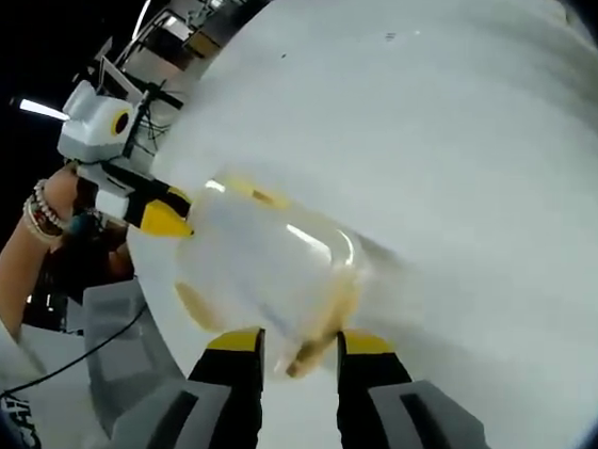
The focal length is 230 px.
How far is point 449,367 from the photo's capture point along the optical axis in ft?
0.370

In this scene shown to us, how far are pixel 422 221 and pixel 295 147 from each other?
0.541ft

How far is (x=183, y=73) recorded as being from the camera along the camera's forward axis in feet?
12.904

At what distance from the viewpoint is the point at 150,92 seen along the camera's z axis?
57.2cm

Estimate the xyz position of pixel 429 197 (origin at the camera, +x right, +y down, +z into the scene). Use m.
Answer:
(0.104, -0.022, 0.159)

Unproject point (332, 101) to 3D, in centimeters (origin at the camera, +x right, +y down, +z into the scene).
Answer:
(4.0, -14.9, 24.5)

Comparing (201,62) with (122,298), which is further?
(201,62)

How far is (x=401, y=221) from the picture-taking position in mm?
168

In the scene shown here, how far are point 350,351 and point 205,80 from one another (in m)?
0.824

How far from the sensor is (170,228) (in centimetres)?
16.9

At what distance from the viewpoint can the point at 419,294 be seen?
145 millimetres

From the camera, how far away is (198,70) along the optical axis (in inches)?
137.61

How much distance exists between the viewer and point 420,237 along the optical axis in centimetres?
15.6

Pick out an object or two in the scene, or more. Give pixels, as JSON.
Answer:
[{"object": "latch", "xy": [309, 356]}]

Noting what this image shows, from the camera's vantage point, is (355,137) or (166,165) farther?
(166,165)

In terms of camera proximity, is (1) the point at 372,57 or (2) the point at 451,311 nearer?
(2) the point at 451,311

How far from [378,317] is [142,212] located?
0.210 meters

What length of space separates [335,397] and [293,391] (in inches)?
1.73
